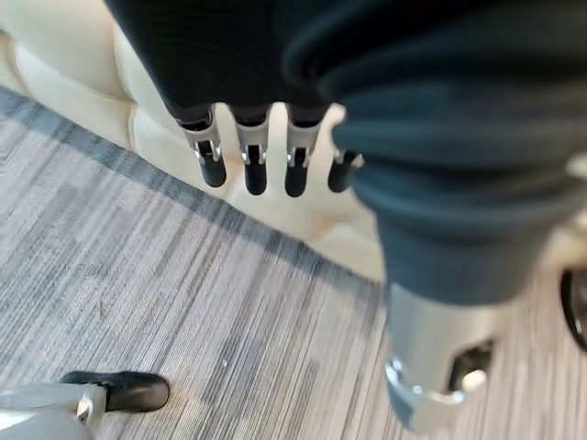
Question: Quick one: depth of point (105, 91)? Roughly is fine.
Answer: It's roughly 46 cm from the lens.

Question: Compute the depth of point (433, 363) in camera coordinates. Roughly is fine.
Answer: That's 7 cm.

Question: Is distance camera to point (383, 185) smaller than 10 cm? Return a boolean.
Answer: true

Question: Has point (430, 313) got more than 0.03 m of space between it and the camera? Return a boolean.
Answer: true

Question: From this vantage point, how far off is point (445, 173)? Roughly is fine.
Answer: The depth is 5 cm.

